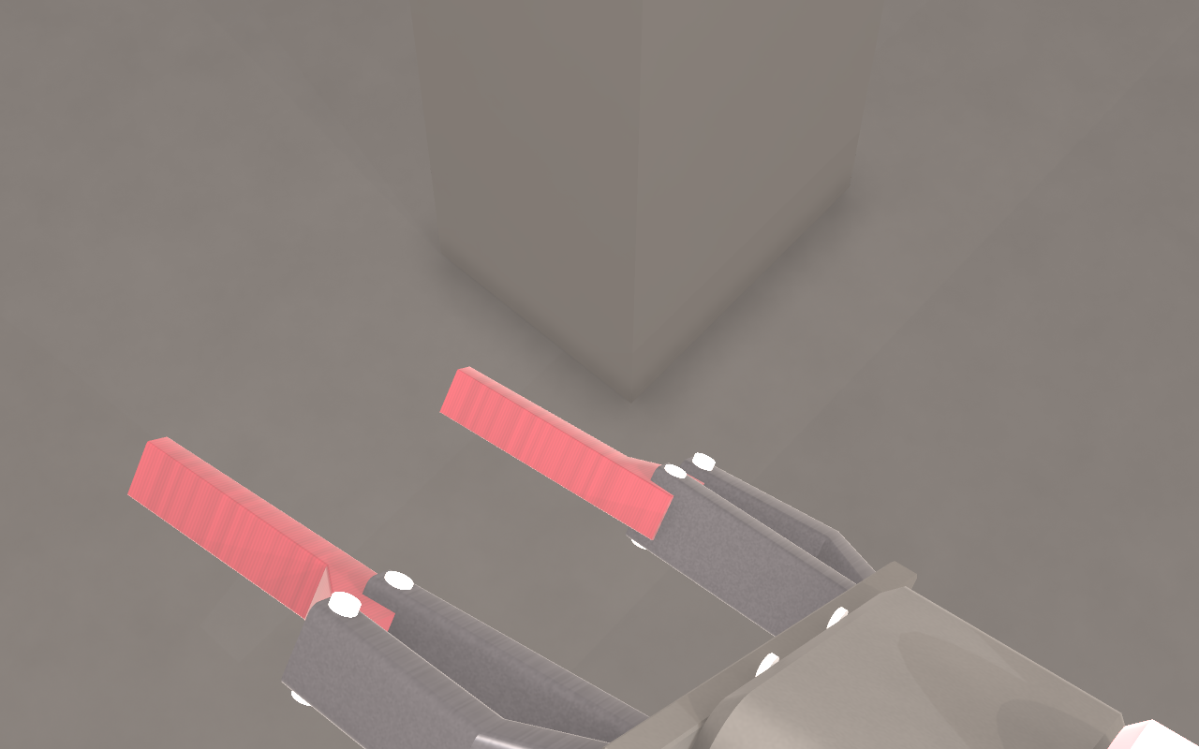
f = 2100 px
Q: How far away from the viewer does the surface at x=998, y=643 sit? Answer in mm. Tell me briefly.
A: Approximately 374 mm.
Q: Which would the camera see as farther away: the surface at x=619, y=371 or the surface at x=169, y=467? Tell me briefly.
A: The surface at x=619, y=371, by depth.
Q: Farther one, the surface at x=505, y=423 or the surface at x=605, y=516? Tell me briefly.
A: It would be the surface at x=605, y=516.
Q: Is it the case that the surface at x=1138, y=740 lies farther from the camera than the surface at x=53, y=323? Yes or no?
A: no
Q: How far are the surface at x=505, y=423 and the surface at x=169, y=467 from each other? Answer in mm. Tell me briefly.
A: 102 mm
Q: I want to know how far the surface at x=53, y=323 is from the surface at x=1138, y=740. Answer in mm. Tell me briefly.
A: Estimated: 1404 mm.
Q: Distance, the surface at x=605, y=516 to the surface at x=619, y=371? Answer in mm. Tell me briefly.
A: I'd say 108 mm.
